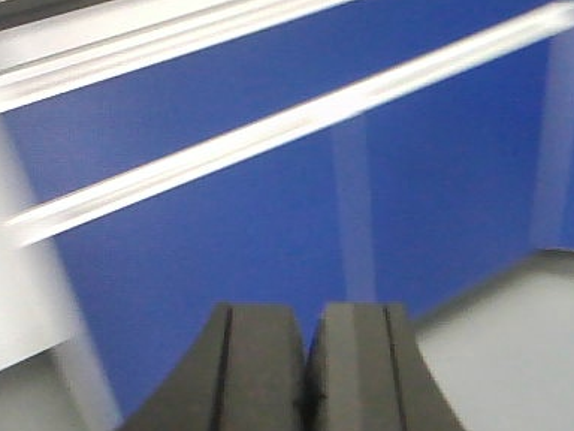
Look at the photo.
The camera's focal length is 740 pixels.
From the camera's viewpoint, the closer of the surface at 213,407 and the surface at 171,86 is the surface at 213,407.
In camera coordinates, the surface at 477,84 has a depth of 95.6 cm.
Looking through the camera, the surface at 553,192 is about 121.9 cm away.
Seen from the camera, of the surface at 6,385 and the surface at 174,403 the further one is the surface at 6,385.
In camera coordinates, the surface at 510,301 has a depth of 125.4 cm.
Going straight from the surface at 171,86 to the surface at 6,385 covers 89.3 cm.
